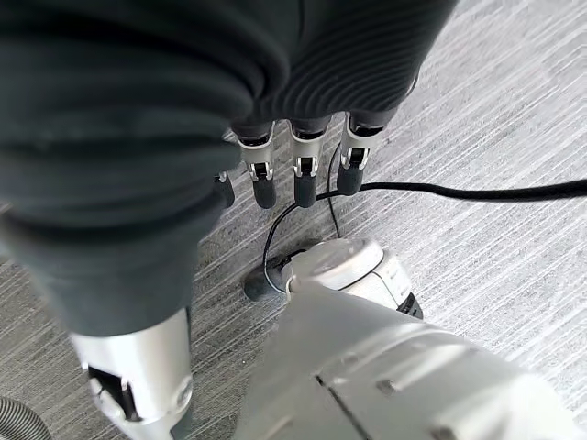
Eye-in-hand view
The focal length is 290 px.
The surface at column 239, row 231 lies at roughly 59.6 centimetres from the camera.
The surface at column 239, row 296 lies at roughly 61.2 centimetres from the camera.
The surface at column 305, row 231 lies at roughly 59.6 centimetres from the camera.
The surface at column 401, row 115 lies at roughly 56.5 centimetres from the camera.
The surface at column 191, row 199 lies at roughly 6.5 centimetres from the camera.
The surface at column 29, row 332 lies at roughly 62.7 centimetres from the camera.
